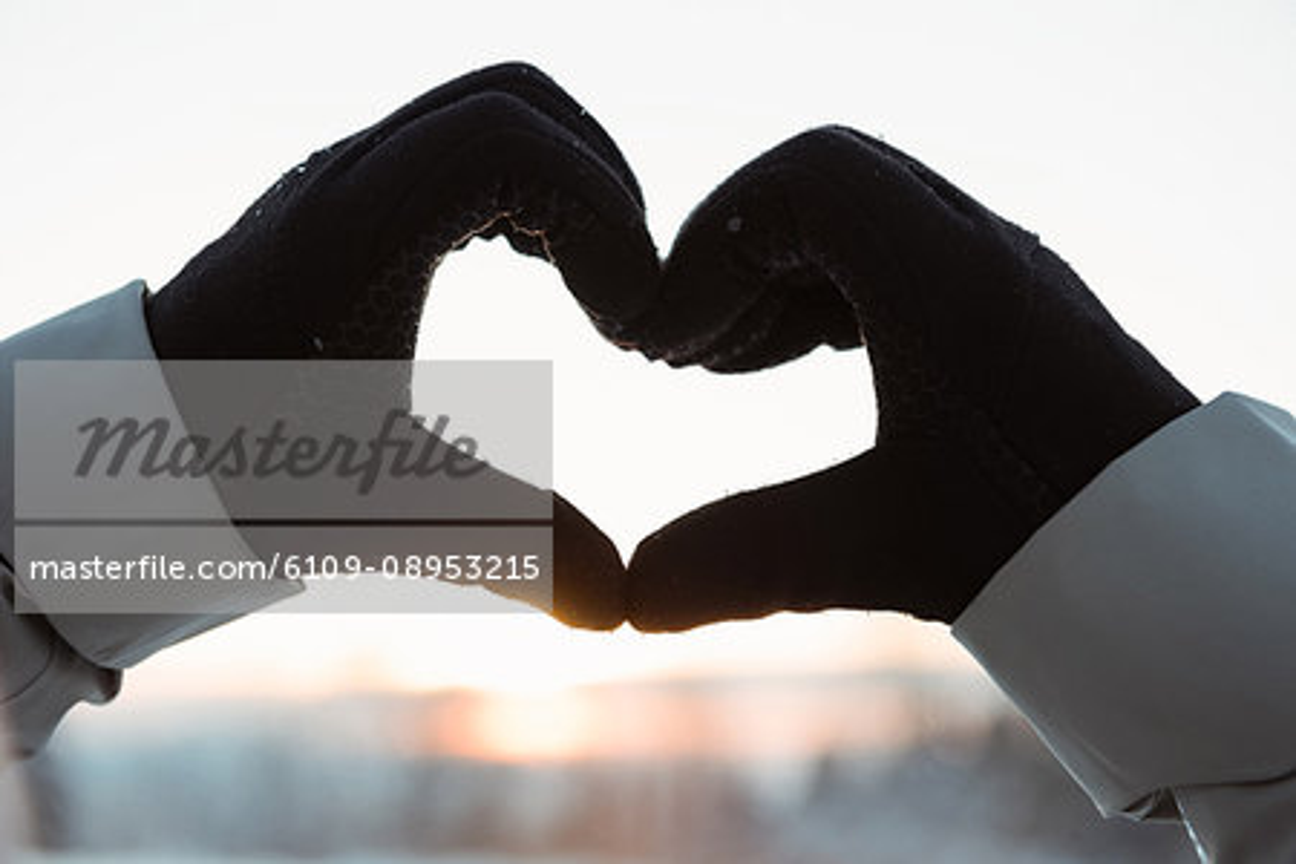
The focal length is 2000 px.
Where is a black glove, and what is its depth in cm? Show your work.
Position in the image: (940, 387)
Endpoints: (750, 617), (992, 214)
Size in pixels = √((992 - 750)² + (617 - 214)²) = 470 px
Physical size ≈ 12.5 cm
Depth = focal length × physical size / size in pixels = 2000 × 12.5 / 470 = 53.2 cm
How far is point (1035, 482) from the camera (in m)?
0.514
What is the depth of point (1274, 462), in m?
0.496
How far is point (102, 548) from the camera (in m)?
0.532
